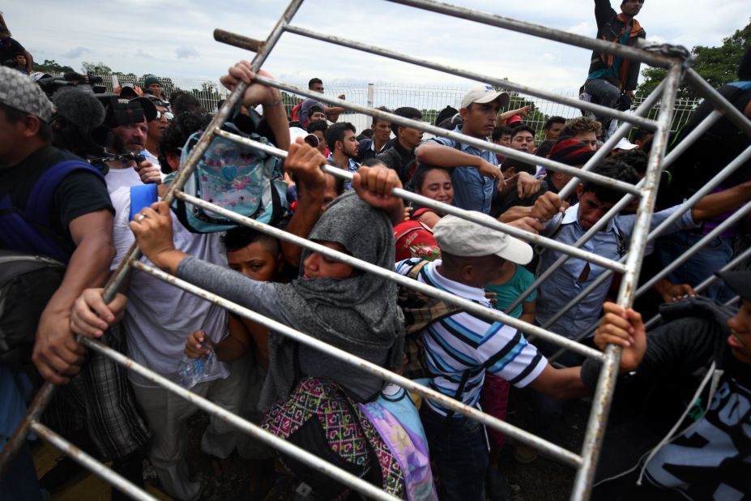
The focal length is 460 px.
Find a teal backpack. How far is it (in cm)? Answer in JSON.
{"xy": [232, 183], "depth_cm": 114.0}
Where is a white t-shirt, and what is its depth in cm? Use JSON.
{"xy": [165, 301], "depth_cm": 127.9}
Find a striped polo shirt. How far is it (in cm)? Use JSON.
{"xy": [471, 344], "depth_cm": 114.3}
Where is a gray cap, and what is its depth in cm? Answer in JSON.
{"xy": [479, 240], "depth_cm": 114.6}
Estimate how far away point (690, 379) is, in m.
1.086
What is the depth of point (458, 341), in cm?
116.4
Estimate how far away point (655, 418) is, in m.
1.154
